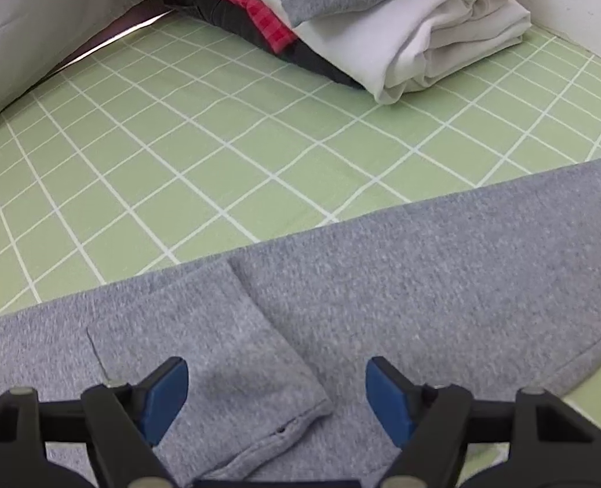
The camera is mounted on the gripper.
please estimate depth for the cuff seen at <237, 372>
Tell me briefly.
The depth of the cuff seen at <237, 372> is 177mm.
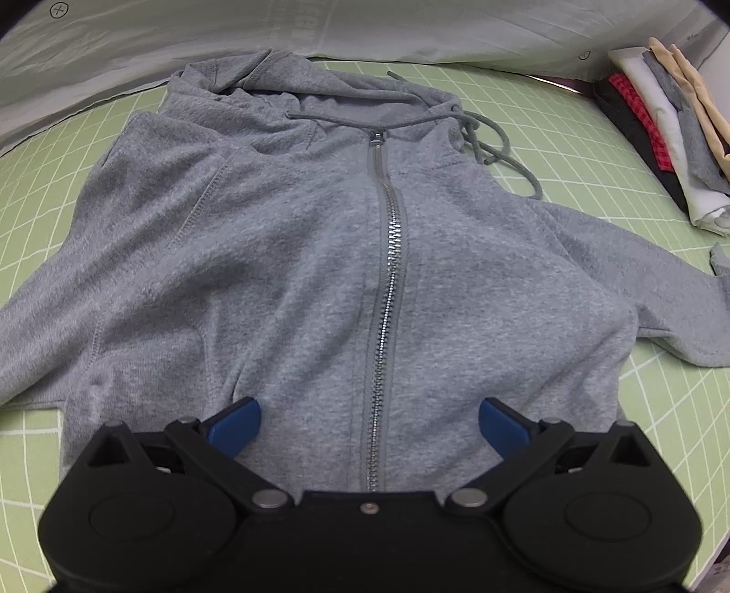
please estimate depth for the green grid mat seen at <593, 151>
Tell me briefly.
The depth of the green grid mat seen at <593, 151> is 337mm.
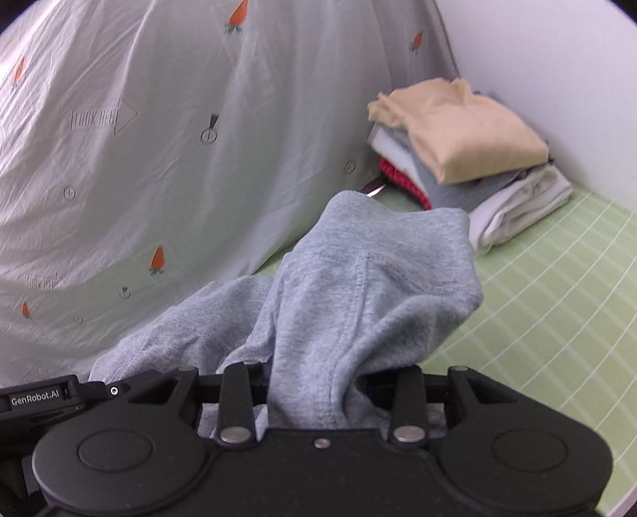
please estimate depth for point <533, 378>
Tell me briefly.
The depth of point <533, 378> is 240mm.
